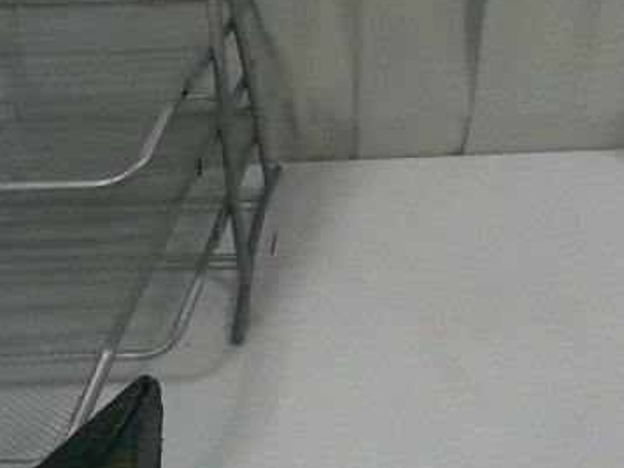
Looking down the gripper's axis, how far ahead of the tips is the rack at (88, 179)?
About 27 cm.
Sideways move to line up with the rack, please.
Left by 16 cm.
